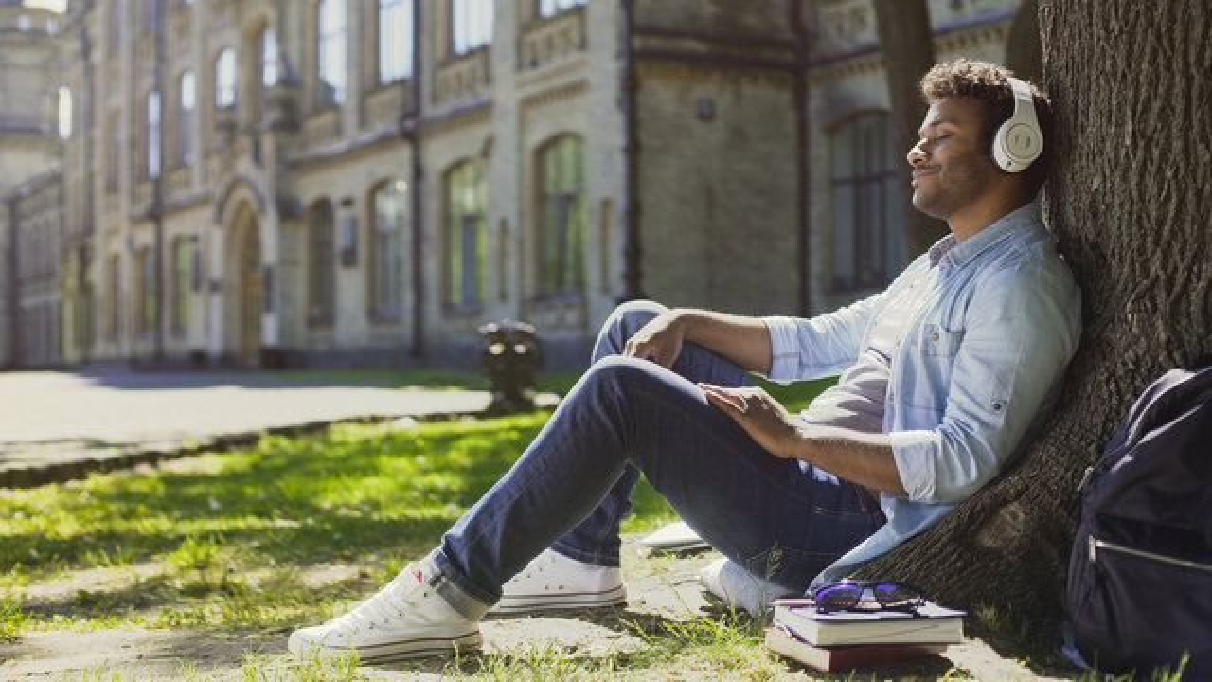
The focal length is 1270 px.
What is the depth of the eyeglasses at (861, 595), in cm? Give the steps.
Edge pixels: (812, 598), (923, 598)
Physical size ≈ 25.3 cm
Size in the image = 923 - 812 = 111 px
Distance from the camera = focal length · physical size / size in the image = 1270 · 25.3 / 111 = 289.5 cm
